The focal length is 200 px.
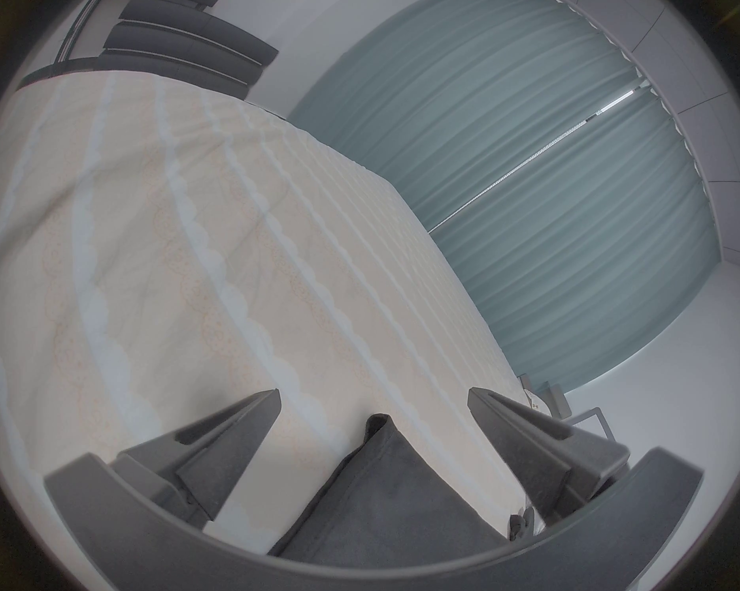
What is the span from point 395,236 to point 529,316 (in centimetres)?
126.7

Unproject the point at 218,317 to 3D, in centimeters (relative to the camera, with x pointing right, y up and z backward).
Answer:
(-8.8, -1.3, -10.2)

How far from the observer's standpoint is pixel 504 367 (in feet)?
2.631

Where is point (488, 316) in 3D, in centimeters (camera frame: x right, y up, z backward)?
(81.4, -14.2, -128.2)

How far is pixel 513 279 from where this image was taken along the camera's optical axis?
3.780ft

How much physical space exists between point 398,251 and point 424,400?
297mm

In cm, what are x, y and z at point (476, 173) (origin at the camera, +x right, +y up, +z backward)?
(65.9, 75.3, -105.7)

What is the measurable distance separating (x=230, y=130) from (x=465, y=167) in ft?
4.301

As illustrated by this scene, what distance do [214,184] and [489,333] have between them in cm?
108.1

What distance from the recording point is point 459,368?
341 mm

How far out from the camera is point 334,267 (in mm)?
217

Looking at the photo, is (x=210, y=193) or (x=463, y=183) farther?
(x=463, y=183)

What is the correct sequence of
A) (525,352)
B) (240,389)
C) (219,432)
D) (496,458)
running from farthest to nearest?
(525,352) > (496,458) > (240,389) > (219,432)

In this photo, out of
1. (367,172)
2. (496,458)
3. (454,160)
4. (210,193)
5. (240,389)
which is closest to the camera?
(240,389)

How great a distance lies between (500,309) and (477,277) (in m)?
0.274

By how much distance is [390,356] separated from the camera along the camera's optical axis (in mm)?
209

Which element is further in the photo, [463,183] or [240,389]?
[463,183]

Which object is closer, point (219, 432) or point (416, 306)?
point (219, 432)

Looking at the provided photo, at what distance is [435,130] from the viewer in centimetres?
106.3

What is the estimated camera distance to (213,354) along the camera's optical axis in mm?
91

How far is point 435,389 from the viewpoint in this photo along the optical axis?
241 mm

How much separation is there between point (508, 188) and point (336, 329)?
138.5 cm

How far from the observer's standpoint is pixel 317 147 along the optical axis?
0.422m
